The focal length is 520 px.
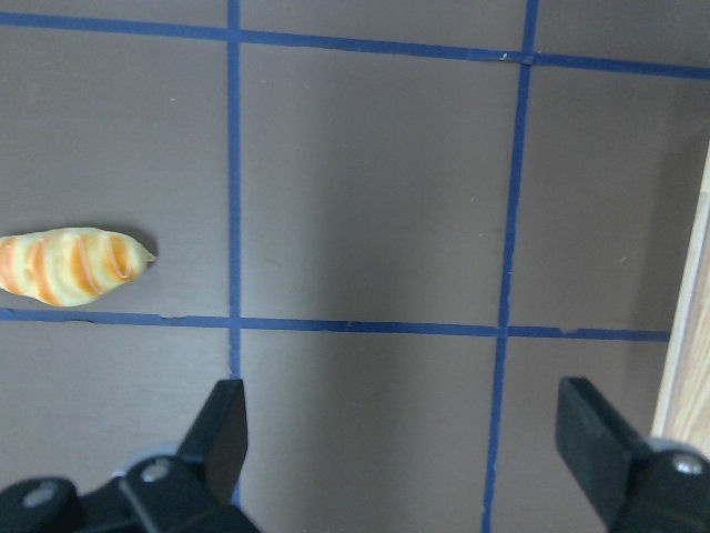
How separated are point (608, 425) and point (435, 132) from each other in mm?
356

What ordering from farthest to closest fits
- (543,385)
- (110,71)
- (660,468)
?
(543,385), (110,71), (660,468)

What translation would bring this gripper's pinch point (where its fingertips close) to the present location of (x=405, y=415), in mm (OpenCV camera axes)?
(27, 101, 321)

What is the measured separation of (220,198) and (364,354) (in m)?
0.186

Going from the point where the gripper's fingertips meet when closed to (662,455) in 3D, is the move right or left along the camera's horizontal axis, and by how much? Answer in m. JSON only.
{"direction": "right", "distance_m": 0.049}

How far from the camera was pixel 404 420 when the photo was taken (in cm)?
48.1

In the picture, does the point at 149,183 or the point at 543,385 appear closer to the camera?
the point at 149,183

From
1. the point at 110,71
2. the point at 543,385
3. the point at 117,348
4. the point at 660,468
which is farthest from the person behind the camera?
the point at 543,385

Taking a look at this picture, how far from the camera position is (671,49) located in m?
0.443

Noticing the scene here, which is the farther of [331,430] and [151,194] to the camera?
[331,430]

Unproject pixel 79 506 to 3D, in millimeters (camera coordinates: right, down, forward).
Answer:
(-52, 44, 95)

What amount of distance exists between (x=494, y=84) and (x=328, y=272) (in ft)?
0.697

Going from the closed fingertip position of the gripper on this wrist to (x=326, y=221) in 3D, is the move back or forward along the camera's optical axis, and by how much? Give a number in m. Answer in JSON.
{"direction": "forward", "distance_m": 0.288}

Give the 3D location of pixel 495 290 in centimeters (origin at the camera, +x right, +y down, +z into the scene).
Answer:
(11.8, 2.3, 46.6)

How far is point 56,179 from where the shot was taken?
427 millimetres

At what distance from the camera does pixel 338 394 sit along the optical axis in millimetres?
472

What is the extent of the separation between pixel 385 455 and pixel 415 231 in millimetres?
211

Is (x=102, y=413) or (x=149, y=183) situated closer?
(x=149, y=183)

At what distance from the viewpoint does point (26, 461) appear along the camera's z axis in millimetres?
464

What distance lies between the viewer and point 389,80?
43.1 centimetres

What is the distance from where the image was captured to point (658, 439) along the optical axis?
0.483 meters

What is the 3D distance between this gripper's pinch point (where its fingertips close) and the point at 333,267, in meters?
0.299

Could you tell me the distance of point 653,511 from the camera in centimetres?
8.1

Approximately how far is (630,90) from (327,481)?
442 millimetres

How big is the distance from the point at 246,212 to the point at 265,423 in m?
0.192

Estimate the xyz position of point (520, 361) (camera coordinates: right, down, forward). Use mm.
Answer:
(144, 89, 478)

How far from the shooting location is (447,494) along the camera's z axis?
0.496 m
